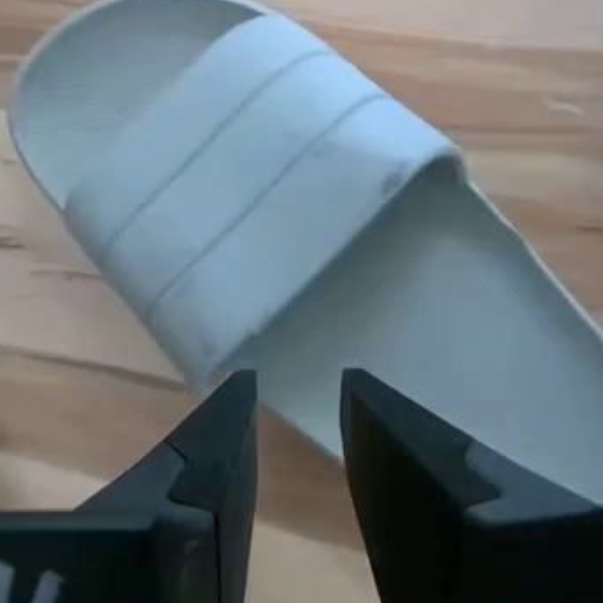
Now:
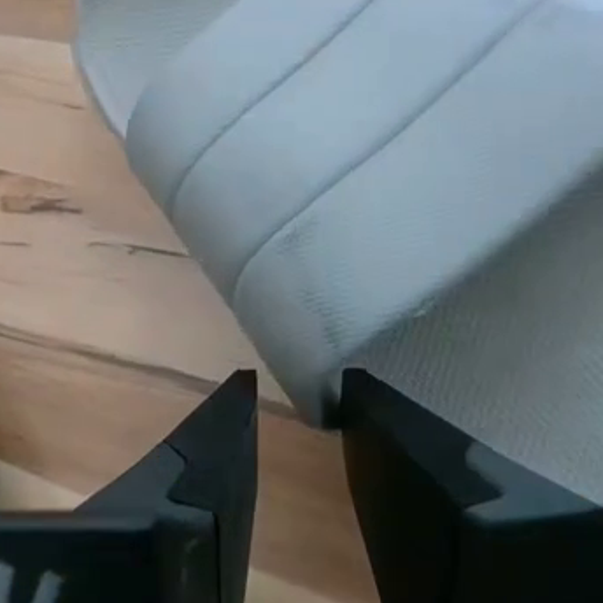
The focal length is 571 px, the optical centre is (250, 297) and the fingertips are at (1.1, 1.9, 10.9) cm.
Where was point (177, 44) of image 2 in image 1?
[90, 138]
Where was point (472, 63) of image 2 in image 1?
[281, 175]
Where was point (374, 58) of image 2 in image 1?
[223, 170]
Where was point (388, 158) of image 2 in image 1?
[235, 235]
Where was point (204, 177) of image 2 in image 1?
[121, 246]
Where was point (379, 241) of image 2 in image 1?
[233, 287]
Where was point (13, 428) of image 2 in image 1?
out of view
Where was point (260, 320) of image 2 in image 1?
[167, 339]
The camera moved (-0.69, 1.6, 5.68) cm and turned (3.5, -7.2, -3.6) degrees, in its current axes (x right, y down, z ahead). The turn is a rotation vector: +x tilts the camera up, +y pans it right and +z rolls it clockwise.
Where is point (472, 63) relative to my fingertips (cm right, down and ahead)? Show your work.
Same point in image 1: (281, 175)
Lens distortion: small
With the camera's turn undone = (281, 175) rotated by (-3.5, 7.2, 3.6) degrees = (360, 214)
Parallax in y = 214 − 63 = 151 px
Pixels from centre = 214 − 297 = -83 px
Depth = (focal length × move down − pixels from centre × move ahead) ÷ parallax = (571 × 1.6 − (-83) × 5.68) ÷ 151 = (913.6 − (-471.44)) ÷ 151 = 1385.04 ÷ 151 = 9.2 cm
Right of the camera = (x − centre x) × depth ÷ focal length = (472 − 250) × 9.2 ÷ 571 = 3.6 cm
Down from the camera = (y − centre y) × depth ÷ focal length = (63 − 297) × 9.2 ÷ 571 = -3.8 cm
From the fingertips = (right, down, depth) − fingertips = (3.6, -3.8, 9.2) − (1.1, 1.9, 10.9) = (2.5, -5.7, -1.7) cm
If I closed now, would that point be between the fingertips? no
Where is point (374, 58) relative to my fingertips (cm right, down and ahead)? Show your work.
Same point in image 1: (223, 170)
Lens distortion: small
With the camera's turn undone = (223, 170) rotated by (-3.5, 7.2, 3.6) degrees = (302, 207)
Parallax in y = 207 − 58 = 149 px
Pixels from centre = 207 − 297 = -90 px
Depth = (focal length × move down − pixels from centre × move ahead) ÷ parallax = (571 × 1.6 − (-90) × 5.68) ÷ 149 = (913.6 − (-511.2)) ÷ 149 = 1424.8 ÷ 149 = 9.6 cm
Right of the camera = (x − centre x) × depth ÷ focal length = (374 − 250) × 9.6 ÷ 571 = 2.1 cm
Down from the camera = (y − centre y) × depth ÷ focal length = (58 − 297) × 9.6 ÷ 571 = -4.0 cm
From the fingertips = (right, down, depth) − fingertips = (2.1, -4.0, 9.6) − (1.1, 1.9, 10.9) = (1.0, -5.9, -1.3) cm
If I closed now, would that point be between the fingertips? no
